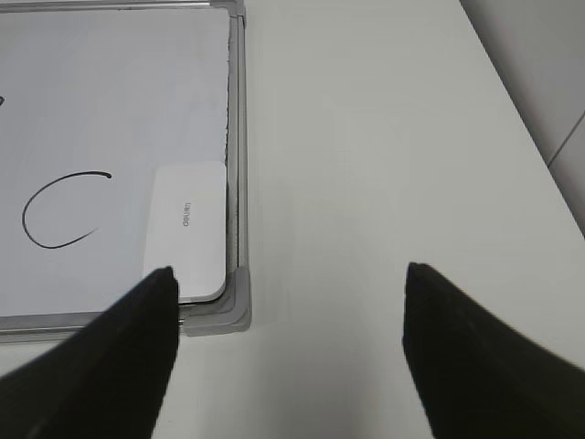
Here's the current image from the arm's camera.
Of pixel [216, 322] and pixel [376, 248], which lies nearer to the camera?
pixel [216, 322]
What's the z-distance of pixel [281, 138] from the camera (meters)? No need to be exact.
~0.47m
whats closer to the camera pixel [60, 397] or pixel [190, 222]
pixel [60, 397]
Quick one: depth of pixel [361, 395] (meters)? No need to be exact.
~0.31m
What's the distance to pixel [415, 140] from the camera position (meters)? No need to be exact.
~0.47m
how far away is pixel [376, 248] from pixel [281, 138]
I need it in meters. No need to be exact.
~0.16m
Measure the straight-line distance from pixel [60, 397] to pixel [216, 322]. I need it in meters. No need to be exact.
~0.27m
